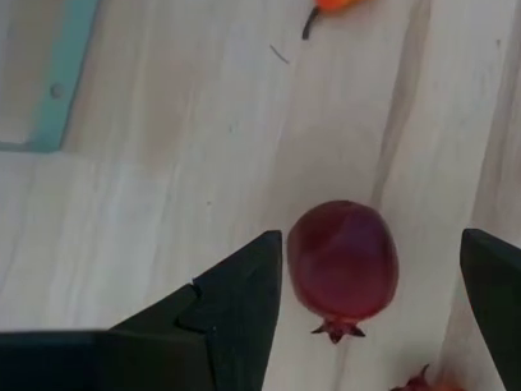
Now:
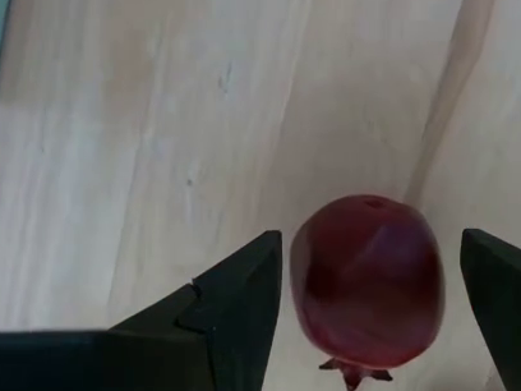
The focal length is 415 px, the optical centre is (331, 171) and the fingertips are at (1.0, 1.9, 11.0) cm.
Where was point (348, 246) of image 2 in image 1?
[326, 231]
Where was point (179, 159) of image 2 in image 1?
[201, 186]
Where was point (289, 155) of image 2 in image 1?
[282, 178]
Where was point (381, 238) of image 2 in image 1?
[348, 223]
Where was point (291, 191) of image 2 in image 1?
[285, 203]
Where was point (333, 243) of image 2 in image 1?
[316, 229]
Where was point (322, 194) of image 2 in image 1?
[308, 204]
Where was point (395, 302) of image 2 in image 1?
[359, 266]
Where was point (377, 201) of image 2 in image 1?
[346, 203]
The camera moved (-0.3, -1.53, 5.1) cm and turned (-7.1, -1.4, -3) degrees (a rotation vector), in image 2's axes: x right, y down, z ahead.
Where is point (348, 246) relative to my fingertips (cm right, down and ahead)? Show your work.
Same point in image 1: (326, 231)
Lens distortion: small
Without the rotation = (326, 231) rotated by (7.1, 1.4, 3) degrees = (334, 179)
Disparity in y = 179 - 246 = -67 px
Pixels from centre = 179 - 171 = 8 px
Depth = (focal length * move down - pixels from centre * move ahead) / disparity = (415 * (-1.53) - 8 * 5.1) / (-67) = (-634.95 - 40.8) / (-67) = -675.75 / (-67) = 10.1 cm
Right of the camera = (x - centre x) * depth / focal length = (348 - 331) * 10.1 / 415 = 0.4 cm
Down from the camera = (y - centre y) * depth / focal length = (246 - 171) * 10.1 / 415 = 1.8 cm
From the fingertips = (right, down, depth) - fingertips = (0.4, 1.8, 10.1) - (1.0, 1.9, 11.0) = (-0.6, -0.1, -0.9) cm
Between the fingers? yes
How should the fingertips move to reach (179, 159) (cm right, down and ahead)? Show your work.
Same point in image 1: (201, 186)
Lens distortion: small
Without the rotation = (201, 186) rotated by (7.1, 1.4, 3) degrees = (212, 128)
Disparity in x = 212 - 179 = 33 px
Pixels from centre = 212 - 331 = -119 px
Depth = (focal length * move right - pixels from centre * move ahead) / disparity = (415 * (-0.3) - (-119) * 5.1) / 33 = (-124.5 - (-606.9)) / 33 = 482.4 / 33 = 14.6 cm
Right of the camera = (x - centre x) * depth / focal length = (179 - 331) * 14.6 / 415 = -5.3 cm
Down from the camera = (y - centre y) * depth / focal length = (159 - 171) * 14.6 / 415 = -0.4 cm
From the fingertips = (right, down, depth) - fingertips = (-5.3, -0.4, 14.6) - (1.0, 1.9, 11.0) = (-6.3, -2.3, 3.6) cm
Between the fingers? no
